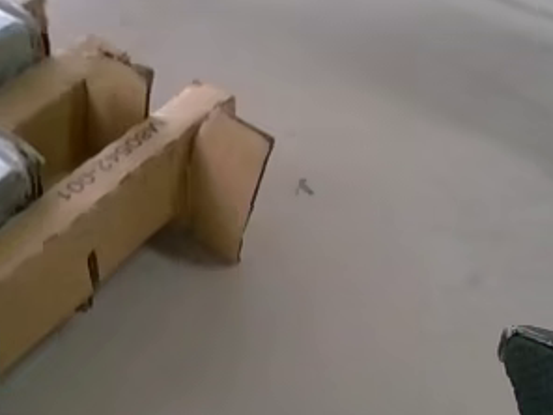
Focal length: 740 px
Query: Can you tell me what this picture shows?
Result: Folded brown cardboard pieces with printed characters sit on a plain pale surface, with silvery-grey objects at the left edge and a dark object in the lower right corner.
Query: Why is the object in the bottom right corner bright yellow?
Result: It isn't yellow; it's dark grey.
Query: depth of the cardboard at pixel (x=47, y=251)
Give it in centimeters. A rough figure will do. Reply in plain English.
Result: Roughly 18 centimeters from the viewpoint.
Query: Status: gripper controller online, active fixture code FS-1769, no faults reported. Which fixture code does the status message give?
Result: The active fixture code is FS-1769.
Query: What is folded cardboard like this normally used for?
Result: It is normally used for packaging and protecting items during shipping or storage.
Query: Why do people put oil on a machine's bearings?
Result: Oil reduces friction and wear so the moving parts turn smoothly and stay cooler.
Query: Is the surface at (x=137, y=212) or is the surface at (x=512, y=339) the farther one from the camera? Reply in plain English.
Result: That's the surface at (x=137, y=212).
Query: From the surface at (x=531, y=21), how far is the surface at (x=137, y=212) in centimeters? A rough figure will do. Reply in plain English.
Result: ~23 centimeters
